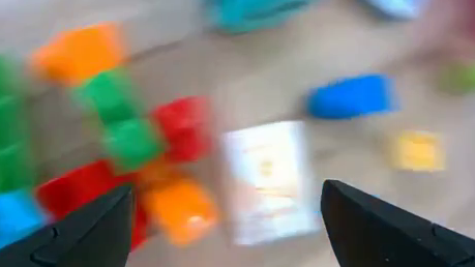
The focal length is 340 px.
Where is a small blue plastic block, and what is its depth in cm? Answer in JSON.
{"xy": [357, 96], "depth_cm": 27.1}
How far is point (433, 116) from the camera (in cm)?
32.0
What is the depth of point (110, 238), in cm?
8.3
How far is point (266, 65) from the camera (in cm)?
29.2
